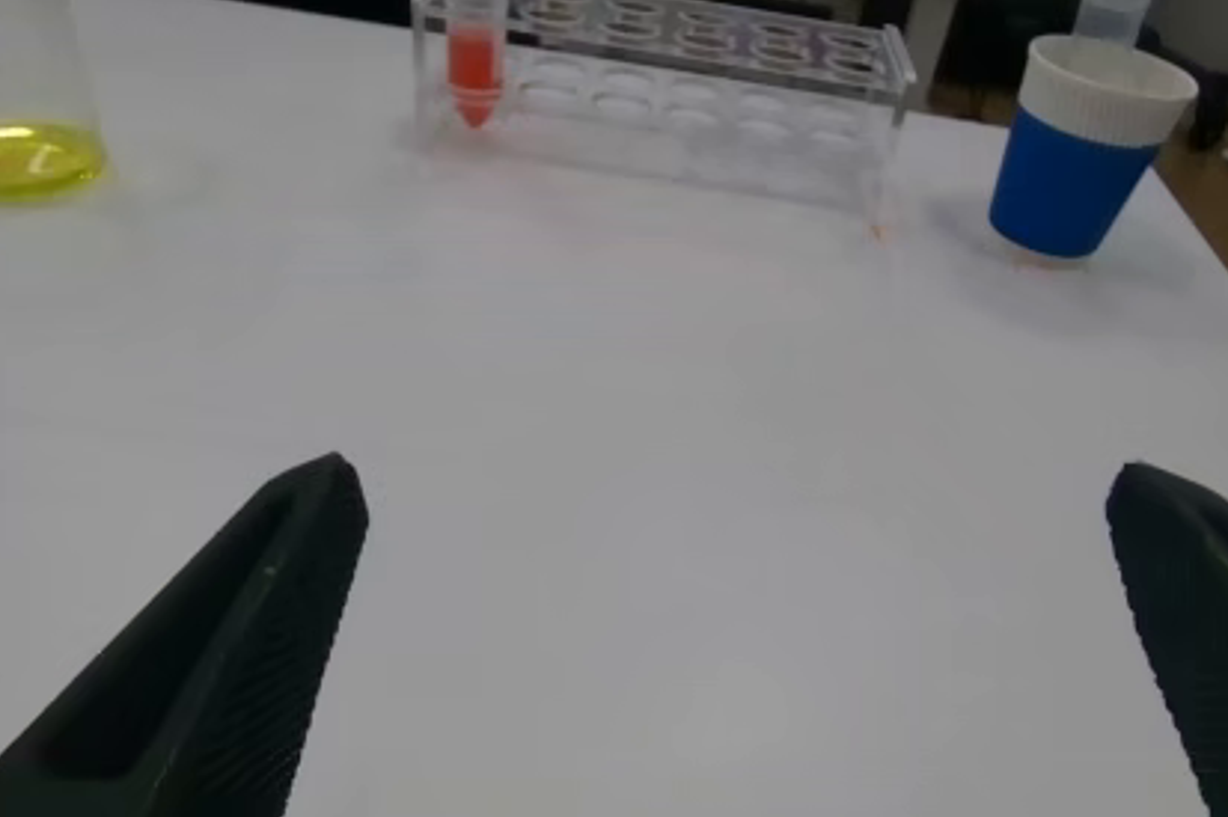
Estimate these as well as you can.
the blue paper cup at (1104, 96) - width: 6.5cm
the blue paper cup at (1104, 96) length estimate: 10.2cm
